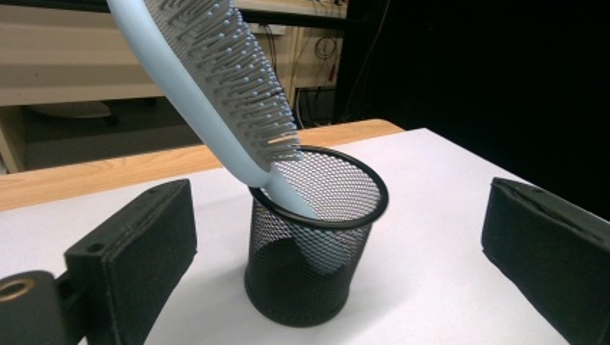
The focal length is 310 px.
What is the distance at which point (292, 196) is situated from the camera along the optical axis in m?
0.18

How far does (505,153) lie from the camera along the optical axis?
1163 mm

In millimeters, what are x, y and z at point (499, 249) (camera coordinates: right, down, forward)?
(52, 21, 84)

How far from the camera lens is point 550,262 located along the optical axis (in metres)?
0.07

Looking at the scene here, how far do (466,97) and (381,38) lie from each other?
0.43 meters

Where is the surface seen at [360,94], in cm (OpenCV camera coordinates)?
(25.2, -36.2, 144.3)

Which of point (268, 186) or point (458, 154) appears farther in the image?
point (458, 154)

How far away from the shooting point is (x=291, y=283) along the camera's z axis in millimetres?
198

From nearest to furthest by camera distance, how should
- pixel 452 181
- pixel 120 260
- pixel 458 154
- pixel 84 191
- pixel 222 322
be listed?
pixel 120 260
pixel 222 322
pixel 84 191
pixel 452 181
pixel 458 154

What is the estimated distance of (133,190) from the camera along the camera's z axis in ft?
1.02

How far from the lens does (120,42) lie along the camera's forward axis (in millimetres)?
1126

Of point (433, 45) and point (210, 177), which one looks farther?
point (433, 45)

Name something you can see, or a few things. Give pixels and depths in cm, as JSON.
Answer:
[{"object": "brush", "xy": [216, 79], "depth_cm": 13.2}, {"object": "cup", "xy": [310, 240], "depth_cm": 17.3}]

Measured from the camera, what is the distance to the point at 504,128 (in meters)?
1.15

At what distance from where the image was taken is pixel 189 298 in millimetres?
222

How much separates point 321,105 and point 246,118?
176.1 centimetres

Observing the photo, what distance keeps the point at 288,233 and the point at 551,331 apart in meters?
0.23

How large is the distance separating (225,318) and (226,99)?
15.4cm
